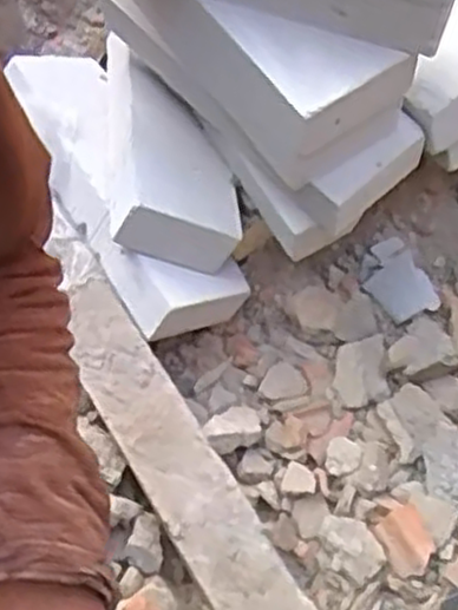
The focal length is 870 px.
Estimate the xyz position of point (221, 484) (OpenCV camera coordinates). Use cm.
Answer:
(-1.2, 28.8, 140.2)

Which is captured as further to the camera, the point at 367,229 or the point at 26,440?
the point at 367,229

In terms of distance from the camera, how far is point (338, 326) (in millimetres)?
1657

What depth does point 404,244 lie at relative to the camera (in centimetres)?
172.5

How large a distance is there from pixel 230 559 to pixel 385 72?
76.4 centimetres

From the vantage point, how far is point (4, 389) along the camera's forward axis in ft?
1.30

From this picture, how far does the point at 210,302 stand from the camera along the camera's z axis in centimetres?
153.2

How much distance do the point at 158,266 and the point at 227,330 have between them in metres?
0.26

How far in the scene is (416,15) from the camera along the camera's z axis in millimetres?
1111

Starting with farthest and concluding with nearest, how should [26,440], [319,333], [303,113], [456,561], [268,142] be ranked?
1. [319,333]
2. [456,561]
3. [268,142]
4. [303,113]
5. [26,440]

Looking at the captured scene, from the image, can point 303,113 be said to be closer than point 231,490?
Yes

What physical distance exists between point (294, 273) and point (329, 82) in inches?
22.70

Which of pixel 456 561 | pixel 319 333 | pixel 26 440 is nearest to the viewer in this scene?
pixel 26 440

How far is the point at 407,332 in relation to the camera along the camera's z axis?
5.363 feet

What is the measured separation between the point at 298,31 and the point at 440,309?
712 millimetres

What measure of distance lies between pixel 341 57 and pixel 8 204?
872mm

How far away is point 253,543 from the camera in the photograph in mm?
1369

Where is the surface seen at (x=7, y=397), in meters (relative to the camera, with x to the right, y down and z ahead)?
(-0.100, 0.042, 0.395)

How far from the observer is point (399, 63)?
1.20 m

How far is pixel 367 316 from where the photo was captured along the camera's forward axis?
1.66 meters

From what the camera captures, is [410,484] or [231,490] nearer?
[231,490]

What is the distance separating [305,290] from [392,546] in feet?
1.63

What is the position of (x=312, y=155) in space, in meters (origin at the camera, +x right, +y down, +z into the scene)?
(0.118, -0.213, 1.223)
